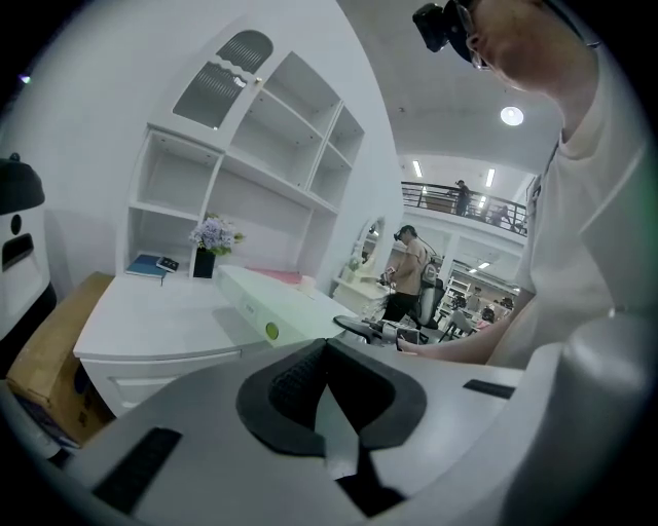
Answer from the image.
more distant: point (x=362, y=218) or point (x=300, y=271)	Point (x=362, y=218).
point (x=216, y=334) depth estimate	13.0 inches.
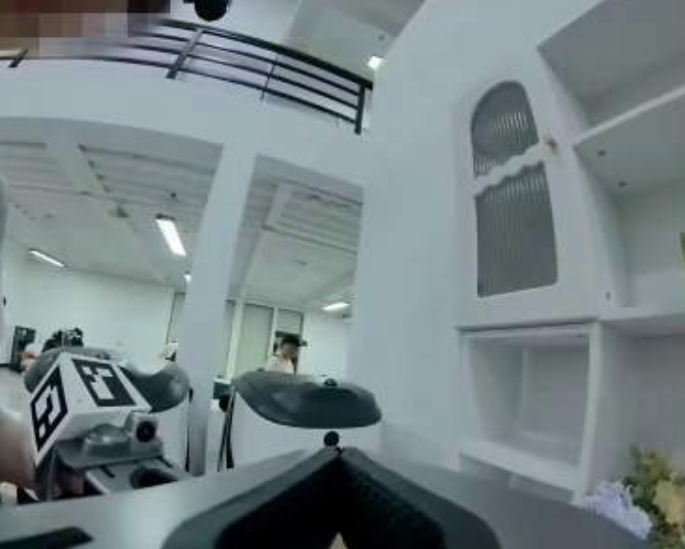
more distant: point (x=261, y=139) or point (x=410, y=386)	Point (x=261, y=139).
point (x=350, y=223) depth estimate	110.2 inches.
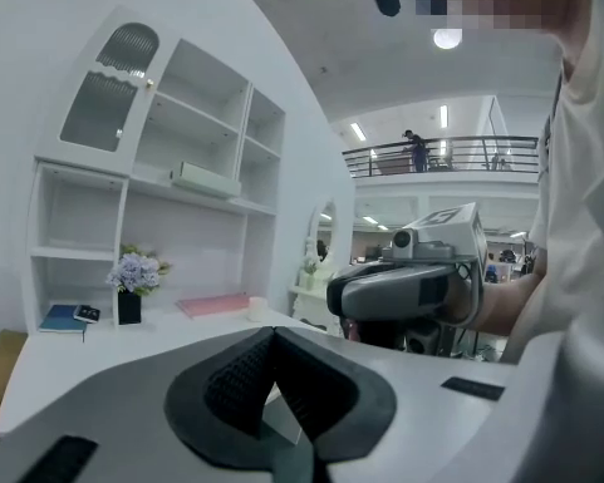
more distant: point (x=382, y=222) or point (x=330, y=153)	Point (x=382, y=222).
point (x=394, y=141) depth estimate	180.2 inches.
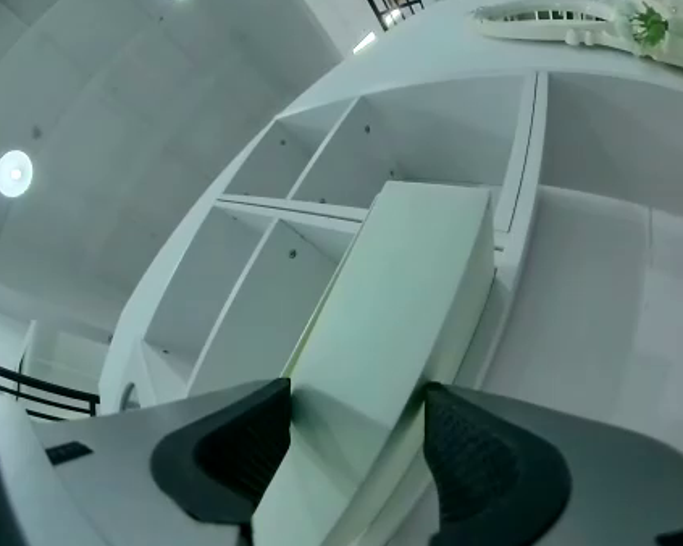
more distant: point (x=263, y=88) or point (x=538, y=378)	Point (x=263, y=88).
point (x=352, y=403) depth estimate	3.6 inches.
